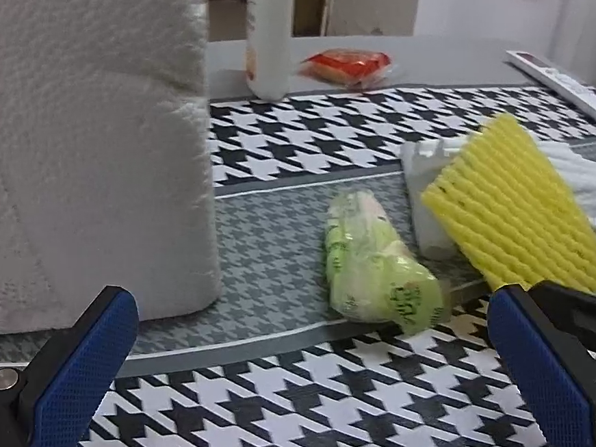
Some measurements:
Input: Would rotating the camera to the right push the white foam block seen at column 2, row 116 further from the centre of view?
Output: yes
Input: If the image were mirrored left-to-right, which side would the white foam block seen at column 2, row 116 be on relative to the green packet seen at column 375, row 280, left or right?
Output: right
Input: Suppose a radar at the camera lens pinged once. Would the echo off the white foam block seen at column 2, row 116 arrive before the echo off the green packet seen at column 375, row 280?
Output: yes
